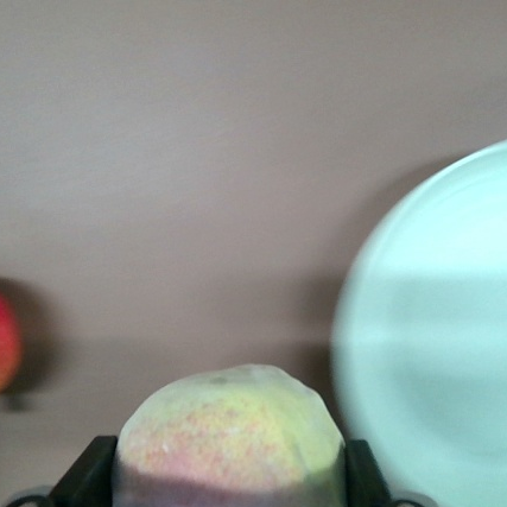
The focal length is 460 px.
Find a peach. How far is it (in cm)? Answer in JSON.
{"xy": [229, 469], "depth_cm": 12.1}
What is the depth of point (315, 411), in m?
0.142
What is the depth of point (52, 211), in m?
0.281
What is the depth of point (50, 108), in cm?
27.3
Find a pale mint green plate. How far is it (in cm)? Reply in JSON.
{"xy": [488, 327], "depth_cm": 27.7}
